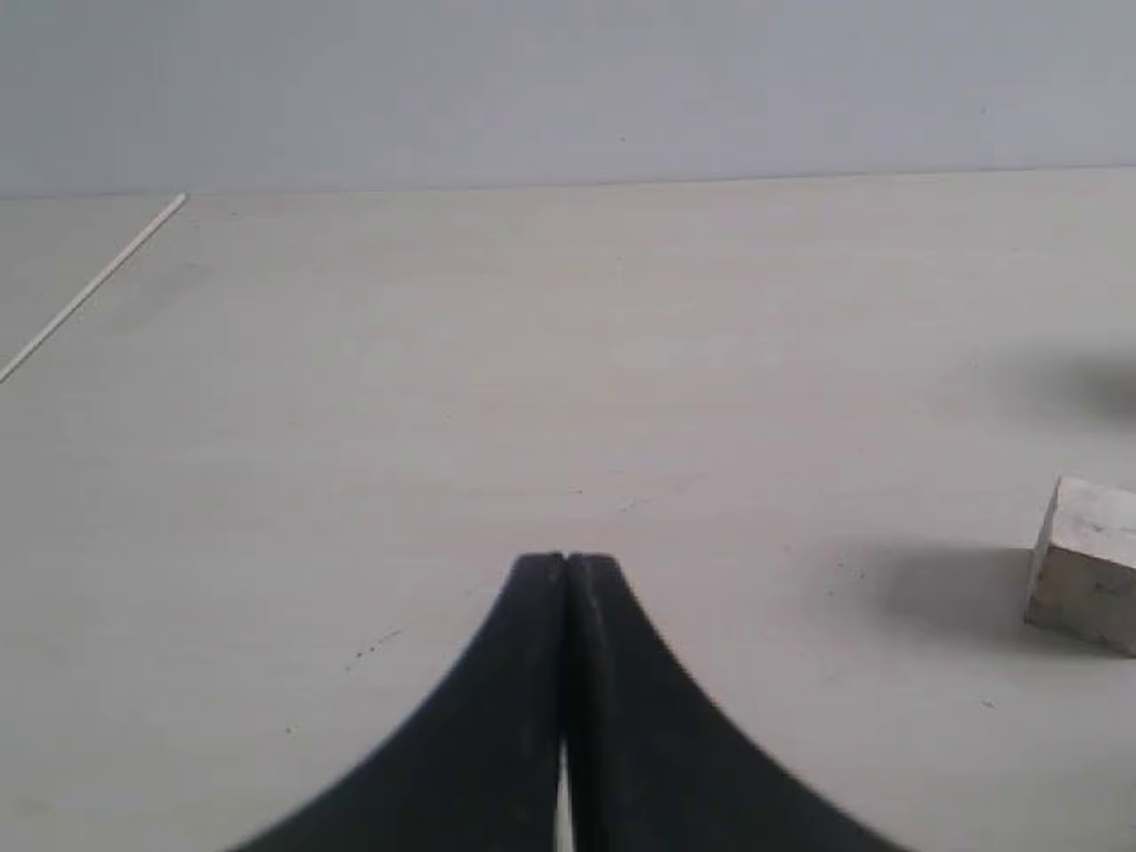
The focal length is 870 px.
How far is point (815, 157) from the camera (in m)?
0.65
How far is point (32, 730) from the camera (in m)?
0.31
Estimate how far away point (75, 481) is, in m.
0.42
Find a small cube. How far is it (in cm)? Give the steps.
Position in the image: (1083, 577)
Opposite edges: (1080, 636), (1100, 487)
Size in pixels = sqrt((1100 - 1080)^2 + (636 - 487)^2) = 150 px
Actual size: about 5.3 cm
Depth = focal length * actual size / size in pixels = 870 * 5.3 / 150 = 30.7 cm
